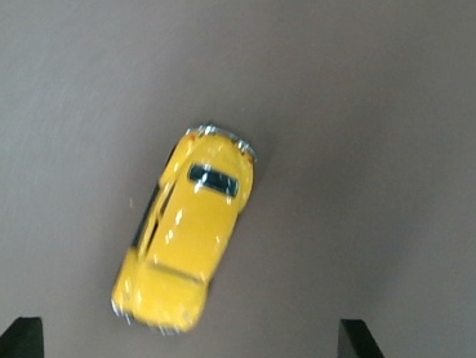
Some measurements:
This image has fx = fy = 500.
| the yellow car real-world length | 4 inches |
